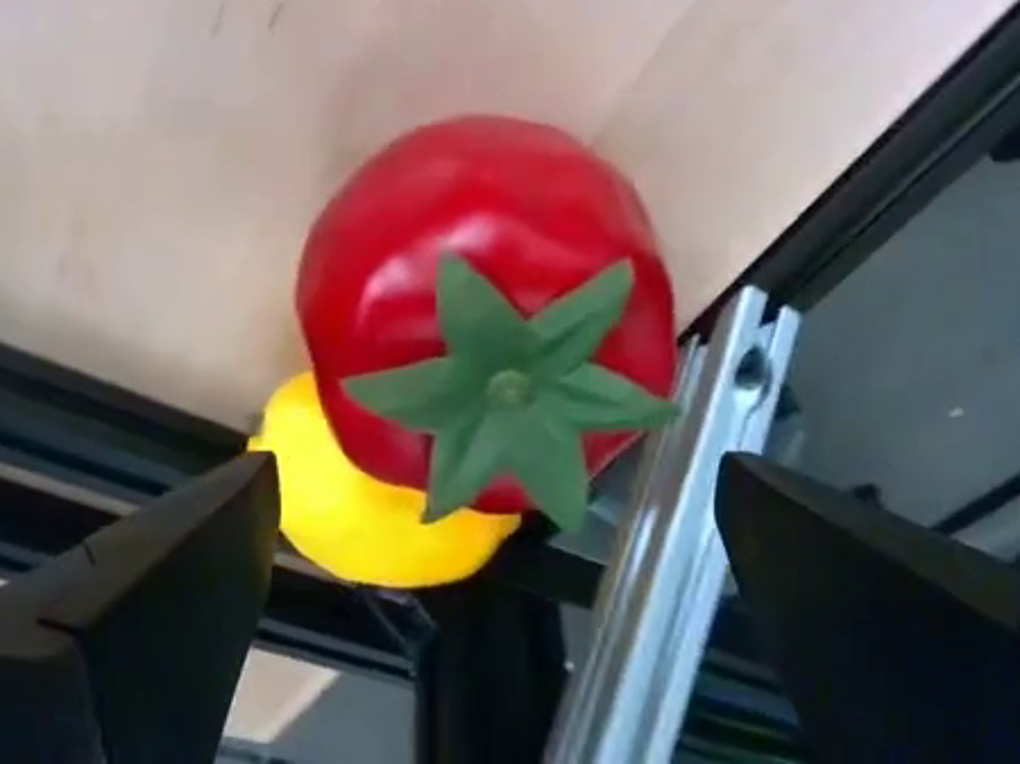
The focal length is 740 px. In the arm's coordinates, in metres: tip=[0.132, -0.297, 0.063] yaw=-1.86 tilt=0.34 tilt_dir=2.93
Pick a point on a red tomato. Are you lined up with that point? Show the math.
Red tomato: pixel (481, 320)
Where the gripper would land: (502, 452)
Gap right in the picture ≈ -0.003 m
Gap up in the picture ≈ 0.020 m
Picture right, in the arm's axes = (cos(yaw), sin(yaw)) = (cos(-1.86), sin(-1.86)) = (-0.285, -0.958)
Picture up, in the arm's axes = (-sin(yaw), cos(yaw)) = (0.958, -0.285)
Move = gap right * picture right + gap up * picture up = -0.003 * (-0.285, -0.958) + 0.020 * (0.958, -0.285) = (0.020, -0.003) m
New position = tip + move = (0.132, -0.297) + (0.020, -0.003) = (0.152, -0.300) m
Distance to move = sqrt(0.020^2 + (-0.003)^2) = 0.02022 m
Lined up (within 0.02 m)? 0.02022 >= 0.02, so no
